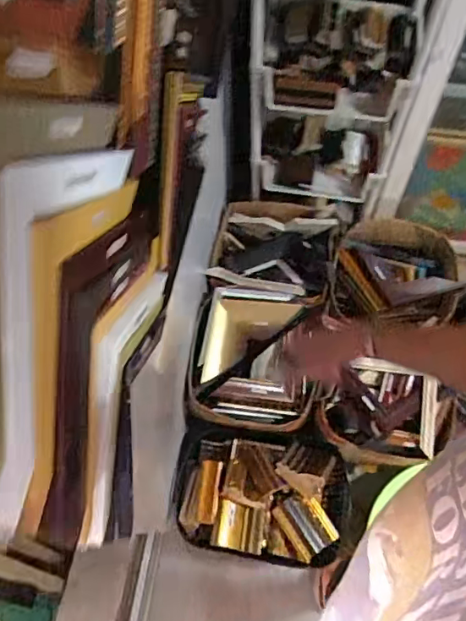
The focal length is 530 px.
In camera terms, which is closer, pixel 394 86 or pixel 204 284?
pixel 394 86

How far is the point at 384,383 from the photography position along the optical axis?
3.977 feet

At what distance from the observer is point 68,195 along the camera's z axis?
0.318m

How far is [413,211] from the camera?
5.183ft

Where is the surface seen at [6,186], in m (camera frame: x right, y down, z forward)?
(-0.104, -0.057, 0.244)

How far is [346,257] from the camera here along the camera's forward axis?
54.12 inches

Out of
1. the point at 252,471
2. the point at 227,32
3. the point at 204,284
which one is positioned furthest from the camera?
the point at 204,284

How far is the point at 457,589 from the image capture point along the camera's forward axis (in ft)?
0.955

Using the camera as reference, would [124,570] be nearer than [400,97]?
No

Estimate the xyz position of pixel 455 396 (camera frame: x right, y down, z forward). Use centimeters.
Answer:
(48.5, 18.8, 117.7)

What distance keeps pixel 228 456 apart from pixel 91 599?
48.5 centimetres

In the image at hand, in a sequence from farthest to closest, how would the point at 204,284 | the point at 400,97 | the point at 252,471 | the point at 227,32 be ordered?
1. the point at 204,284
2. the point at 252,471
3. the point at 400,97
4. the point at 227,32

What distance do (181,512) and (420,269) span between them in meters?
0.854

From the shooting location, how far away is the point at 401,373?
3.949ft

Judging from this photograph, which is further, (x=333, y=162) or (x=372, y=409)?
(x=333, y=162)

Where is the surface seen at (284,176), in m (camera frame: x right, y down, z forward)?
(0.131, -0.341, 1.355)

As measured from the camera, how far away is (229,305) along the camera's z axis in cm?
119.9

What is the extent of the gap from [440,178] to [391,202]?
14.5 cm

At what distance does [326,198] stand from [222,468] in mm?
721

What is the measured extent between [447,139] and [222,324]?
2.555 ft

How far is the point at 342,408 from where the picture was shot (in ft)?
3.816

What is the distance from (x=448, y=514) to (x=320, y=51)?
38.76 inches

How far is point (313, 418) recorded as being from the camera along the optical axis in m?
1.227
